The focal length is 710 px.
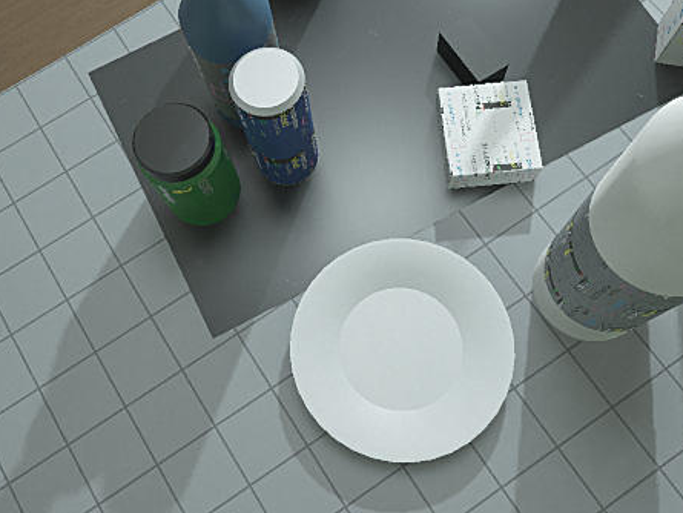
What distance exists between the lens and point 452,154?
574 millimetres

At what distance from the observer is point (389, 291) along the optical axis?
57.0cm

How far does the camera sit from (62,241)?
1.960 feet

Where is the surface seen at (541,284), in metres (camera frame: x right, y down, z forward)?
(0.151, 0.021, 0.544)

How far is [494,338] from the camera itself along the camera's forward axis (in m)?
0.546

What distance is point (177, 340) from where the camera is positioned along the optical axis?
570 millimetres

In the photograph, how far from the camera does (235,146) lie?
61.5 cm

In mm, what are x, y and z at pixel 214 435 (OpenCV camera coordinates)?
(-98, 137, 548)

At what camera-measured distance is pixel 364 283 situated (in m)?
0.567

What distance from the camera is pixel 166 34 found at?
2.132 ft

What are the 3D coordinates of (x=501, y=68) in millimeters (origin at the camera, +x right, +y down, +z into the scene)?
(133, -157, 592)

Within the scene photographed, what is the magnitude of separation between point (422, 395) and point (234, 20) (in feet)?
1.008

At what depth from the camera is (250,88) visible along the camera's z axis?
47.9 cm
